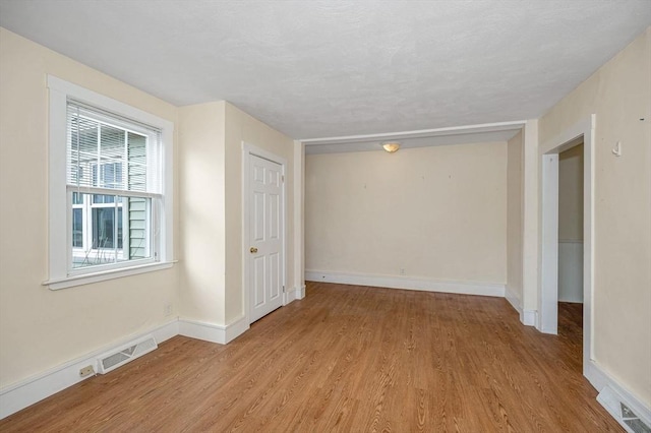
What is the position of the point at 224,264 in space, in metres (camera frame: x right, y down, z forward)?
(-1.07, 0.51, 2.94)

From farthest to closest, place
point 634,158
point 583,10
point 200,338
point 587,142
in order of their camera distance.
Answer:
1. point 200,338
2. point 587,142
3. point 634,158
4. point 583,10

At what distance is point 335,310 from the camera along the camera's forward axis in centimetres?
397

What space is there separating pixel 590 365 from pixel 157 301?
398 cm

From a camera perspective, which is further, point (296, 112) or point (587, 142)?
point (296, 112)

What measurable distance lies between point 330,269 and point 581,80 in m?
4.46

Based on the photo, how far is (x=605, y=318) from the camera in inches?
83.4

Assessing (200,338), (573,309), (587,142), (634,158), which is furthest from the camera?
(573,309)

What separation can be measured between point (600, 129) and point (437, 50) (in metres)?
1.48

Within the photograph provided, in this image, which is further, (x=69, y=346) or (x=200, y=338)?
(x=200, y=338)

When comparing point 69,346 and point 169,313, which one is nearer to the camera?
point 69,346

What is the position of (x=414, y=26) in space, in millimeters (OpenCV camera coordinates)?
(548, -1168, 1709)

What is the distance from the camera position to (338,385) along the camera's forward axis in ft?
7.22

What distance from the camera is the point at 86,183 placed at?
2.34 meters

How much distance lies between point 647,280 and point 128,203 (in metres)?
4.10

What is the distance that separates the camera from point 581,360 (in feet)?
8.47

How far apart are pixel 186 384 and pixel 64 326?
1033 mm

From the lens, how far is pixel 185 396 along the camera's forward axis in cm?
207

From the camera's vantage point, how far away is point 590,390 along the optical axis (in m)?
2.14

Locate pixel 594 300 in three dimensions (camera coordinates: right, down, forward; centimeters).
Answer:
(218, 68, 225)

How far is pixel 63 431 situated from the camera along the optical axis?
1.72 m

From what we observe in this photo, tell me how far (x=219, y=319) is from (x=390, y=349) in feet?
5.92

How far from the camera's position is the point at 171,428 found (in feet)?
5.76
